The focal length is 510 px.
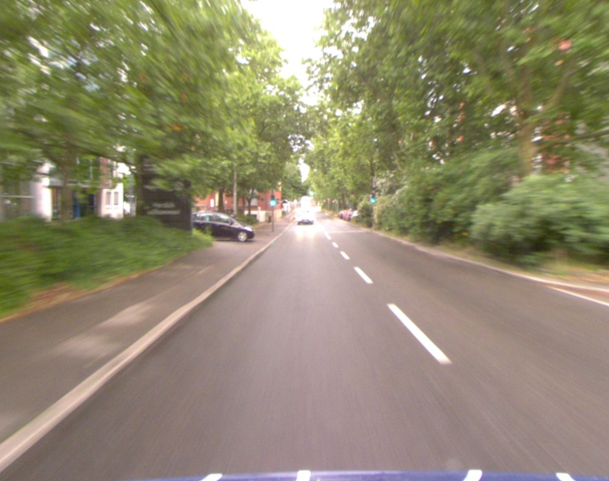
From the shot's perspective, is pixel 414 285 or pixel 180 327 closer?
pixel 180 327

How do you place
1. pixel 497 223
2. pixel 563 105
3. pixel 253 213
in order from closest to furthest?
pixel 497 223, pixel 563 105, pixel 253 213

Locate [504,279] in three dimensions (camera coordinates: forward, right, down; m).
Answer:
(11.72, 4.64, 0.89)

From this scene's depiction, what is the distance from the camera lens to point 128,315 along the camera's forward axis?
8.14 m

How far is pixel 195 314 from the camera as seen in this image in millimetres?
8708

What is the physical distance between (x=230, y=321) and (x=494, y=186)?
10649 millimetres

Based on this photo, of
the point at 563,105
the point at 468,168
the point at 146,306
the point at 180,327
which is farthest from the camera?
the point at 468,168

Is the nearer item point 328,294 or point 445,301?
point 445,301

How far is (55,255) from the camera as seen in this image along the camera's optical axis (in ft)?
31.8

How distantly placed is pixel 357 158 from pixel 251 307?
42.8 meters

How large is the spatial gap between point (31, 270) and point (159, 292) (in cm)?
266

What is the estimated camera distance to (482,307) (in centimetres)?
861

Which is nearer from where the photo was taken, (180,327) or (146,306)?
(180,327)

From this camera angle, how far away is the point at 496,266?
13.6 metres

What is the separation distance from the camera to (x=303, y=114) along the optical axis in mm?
35108

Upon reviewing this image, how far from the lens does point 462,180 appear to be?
58.0ft

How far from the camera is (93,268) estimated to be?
34.8ft

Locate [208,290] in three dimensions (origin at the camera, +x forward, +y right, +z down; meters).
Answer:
(11.20, -2.10, 1.07)

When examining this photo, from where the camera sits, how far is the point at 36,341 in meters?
6.43

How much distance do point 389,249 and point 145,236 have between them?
420 inches

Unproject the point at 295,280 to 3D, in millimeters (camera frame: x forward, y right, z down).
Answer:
(12802, -204, 981)

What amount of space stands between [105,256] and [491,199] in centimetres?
1136

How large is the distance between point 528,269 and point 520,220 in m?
1.19
